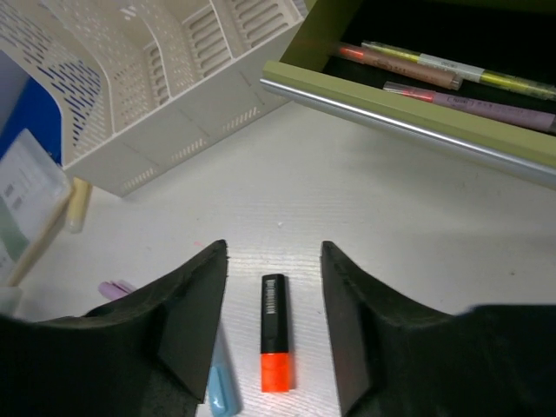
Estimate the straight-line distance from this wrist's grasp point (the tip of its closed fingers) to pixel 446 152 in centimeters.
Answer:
13.0

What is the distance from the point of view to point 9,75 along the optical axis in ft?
2.256

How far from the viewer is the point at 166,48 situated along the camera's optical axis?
1.498ft

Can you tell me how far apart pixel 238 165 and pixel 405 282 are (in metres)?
0.229

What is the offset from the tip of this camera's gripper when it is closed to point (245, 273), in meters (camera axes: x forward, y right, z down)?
(0.209, -0.036, 0.051)

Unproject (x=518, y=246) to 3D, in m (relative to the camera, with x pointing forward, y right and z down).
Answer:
(0.275, 0.190, 0.032)

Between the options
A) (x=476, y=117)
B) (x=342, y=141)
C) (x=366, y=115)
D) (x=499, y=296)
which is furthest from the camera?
(x=342, y=141)

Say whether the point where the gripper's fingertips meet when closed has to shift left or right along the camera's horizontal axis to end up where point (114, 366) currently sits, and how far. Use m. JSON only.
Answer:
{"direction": "left", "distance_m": 0.022}

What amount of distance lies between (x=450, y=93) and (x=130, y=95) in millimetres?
470

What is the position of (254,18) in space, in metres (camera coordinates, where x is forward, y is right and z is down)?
(0.475, -0.043, -0.264)

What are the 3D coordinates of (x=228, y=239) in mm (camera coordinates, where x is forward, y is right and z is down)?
(380, -63, 36)

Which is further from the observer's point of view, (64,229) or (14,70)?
(14,70)

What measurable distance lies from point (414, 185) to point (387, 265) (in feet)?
0.266

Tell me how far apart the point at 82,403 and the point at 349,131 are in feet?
1.153

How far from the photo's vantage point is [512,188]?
0.953ft

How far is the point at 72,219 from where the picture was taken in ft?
1.566

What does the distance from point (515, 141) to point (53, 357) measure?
8.17 inches

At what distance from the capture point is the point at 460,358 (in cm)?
3.7

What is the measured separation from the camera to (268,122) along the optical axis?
41.4 cm

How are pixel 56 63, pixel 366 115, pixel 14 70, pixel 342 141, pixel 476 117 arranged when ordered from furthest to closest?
pixel 14 70 → pixel 56 63 → pixel 342 141 → pixel 366 115 → pixel 476 117

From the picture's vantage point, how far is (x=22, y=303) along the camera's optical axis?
1.562 ft

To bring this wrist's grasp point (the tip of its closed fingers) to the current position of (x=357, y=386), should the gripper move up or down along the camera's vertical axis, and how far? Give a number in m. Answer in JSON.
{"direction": "down", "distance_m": 0.020}

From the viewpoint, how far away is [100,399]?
5.6 cm

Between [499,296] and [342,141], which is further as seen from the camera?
[342,141]

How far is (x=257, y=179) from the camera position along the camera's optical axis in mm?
393

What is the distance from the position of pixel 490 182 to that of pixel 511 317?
1.023 feet

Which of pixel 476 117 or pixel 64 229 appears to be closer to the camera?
pixel 476 117
